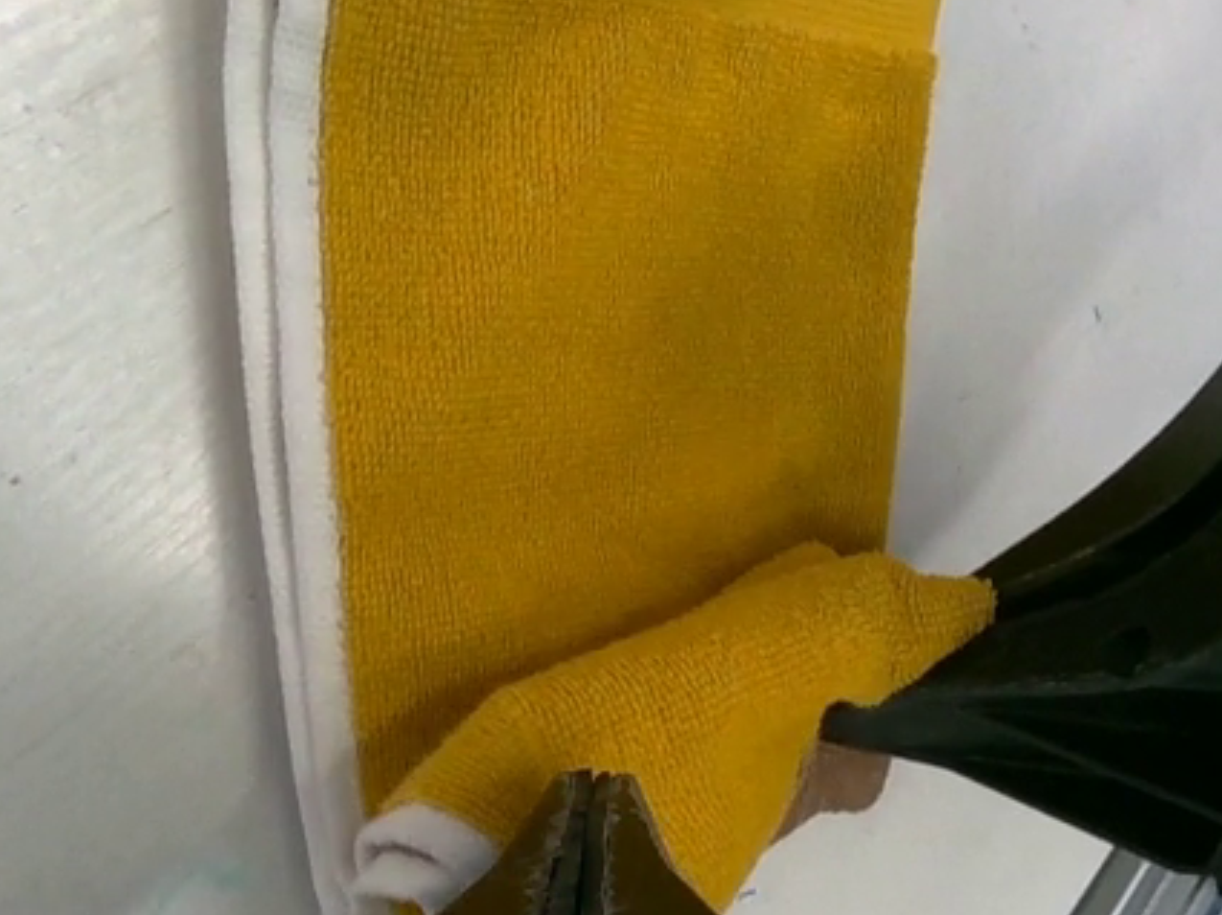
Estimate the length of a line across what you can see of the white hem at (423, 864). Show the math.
Real size: about 1.3 cm
Endpoints: (413, 904), (437, 809)
Size in the image = sqrt((437 - 413)^2 + (904 - 809)^2) = 98 px
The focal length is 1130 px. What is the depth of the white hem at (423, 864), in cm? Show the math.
Depth = focal length * real size / size in the image = 1130 * 1.3 / 98 = 15.0 cm
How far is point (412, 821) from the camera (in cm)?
15.0
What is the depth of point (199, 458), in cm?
15.9
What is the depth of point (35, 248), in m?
0.141
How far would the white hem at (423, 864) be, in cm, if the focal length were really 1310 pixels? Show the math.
Depth = focal length * real size / size in the image = 1310 * 1.3 / 98 = 17.4 cm
